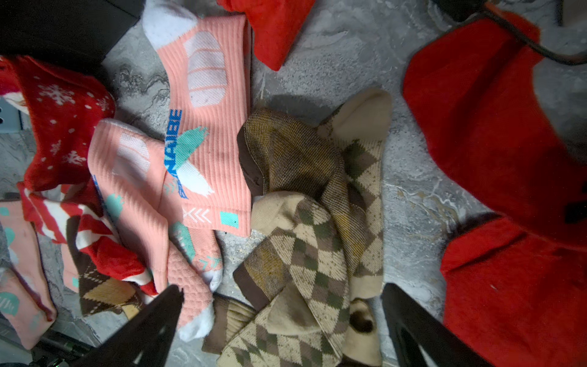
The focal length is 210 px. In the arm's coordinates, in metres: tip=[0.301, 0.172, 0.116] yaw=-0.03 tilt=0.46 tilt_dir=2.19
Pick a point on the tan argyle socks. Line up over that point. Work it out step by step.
Tan argyle socks: pixel (317, 238)
Going straight down, the gripper lands at: (312, 241)
Offset right in the image ≈ 0.004 m
Offset up in the image ≈ 0.004 m
Image right, in the arm's axes = (cos(yaw), sin(yaw)) = (cos(-0.03), sin(-0.03)) = (1.000, -0.030)
Image up, in the arm's axes = (-sin(yaw), cos(yaw)) = (0.030, 1.000)
Move = offset right × image right + offset up × image up = 0.004 × (1.000, -0.030) + 0.004 × (0.030, 1.000) = (0.004, 0.004) m
Target = tip + move = (0.301, 0.172) + (0.004, 0.004) = (0.305, 0.176) m
Length of the move = √(0.004² + 0.004²) = 0.006 m
Lined up before the move (within 0.02 m)? 0.006 < 0.02, so yes
